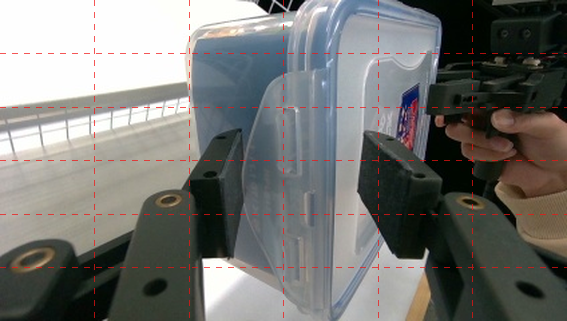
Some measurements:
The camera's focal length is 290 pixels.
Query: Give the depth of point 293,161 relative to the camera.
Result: ~106 mm.
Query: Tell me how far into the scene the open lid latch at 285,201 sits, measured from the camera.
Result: ~116 mm.
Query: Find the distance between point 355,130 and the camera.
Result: ~128 mm.
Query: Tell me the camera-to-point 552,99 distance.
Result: ~223 mm.
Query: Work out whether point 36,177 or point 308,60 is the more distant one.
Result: Point 36,177.
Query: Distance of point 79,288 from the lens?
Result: ~61 mm.
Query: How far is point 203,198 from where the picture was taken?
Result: ~80 mm.
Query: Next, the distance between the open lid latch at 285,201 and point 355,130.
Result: ~44 mm.
